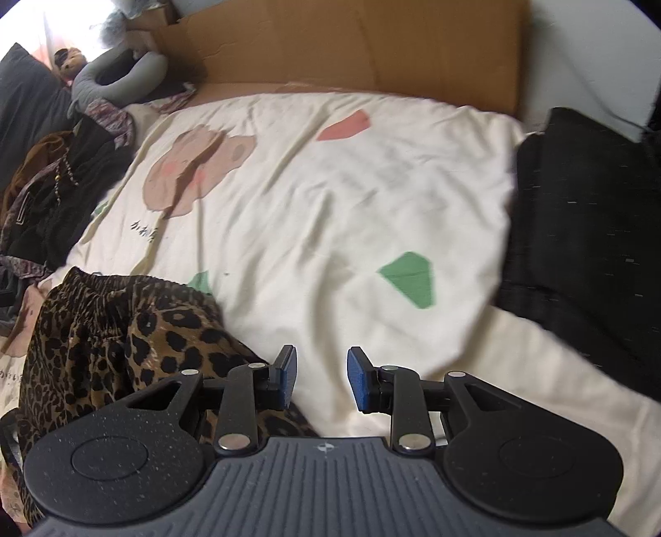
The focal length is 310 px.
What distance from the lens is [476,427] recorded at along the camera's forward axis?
5.8 cm

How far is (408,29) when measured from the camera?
0.296m

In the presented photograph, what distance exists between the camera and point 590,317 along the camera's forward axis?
6.94 inches

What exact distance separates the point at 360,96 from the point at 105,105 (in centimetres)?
56.1

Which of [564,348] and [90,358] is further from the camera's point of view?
[90,358]

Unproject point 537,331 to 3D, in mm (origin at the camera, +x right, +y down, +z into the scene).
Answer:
(163, 39, 202)

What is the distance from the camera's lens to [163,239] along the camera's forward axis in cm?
34.2

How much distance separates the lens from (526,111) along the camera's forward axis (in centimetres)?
31.6

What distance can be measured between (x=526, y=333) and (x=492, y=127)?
258 mm

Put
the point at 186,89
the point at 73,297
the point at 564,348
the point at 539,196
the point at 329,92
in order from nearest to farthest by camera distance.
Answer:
the point at 564,348 < the point at 539,196 < the point at 73,297 < the point at 329,92 < the point at 186,89

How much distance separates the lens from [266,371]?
0.310ft

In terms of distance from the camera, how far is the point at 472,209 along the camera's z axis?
26.3cm

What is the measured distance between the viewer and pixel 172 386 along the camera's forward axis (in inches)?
3.04

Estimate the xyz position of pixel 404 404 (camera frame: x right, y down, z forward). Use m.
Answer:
(0.019, 0.031, 0.072)

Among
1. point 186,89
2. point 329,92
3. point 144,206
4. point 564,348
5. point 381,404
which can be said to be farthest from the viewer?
point 186,89

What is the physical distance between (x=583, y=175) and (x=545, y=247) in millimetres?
105

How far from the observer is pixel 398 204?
28.8 centimetres

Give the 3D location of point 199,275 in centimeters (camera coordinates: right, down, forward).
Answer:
(-13.6, -0.7, 29.9)

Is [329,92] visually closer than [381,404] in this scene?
No

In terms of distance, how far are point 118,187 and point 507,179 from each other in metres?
0.589

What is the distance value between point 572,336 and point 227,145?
1.566ft

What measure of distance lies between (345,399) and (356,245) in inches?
5.29
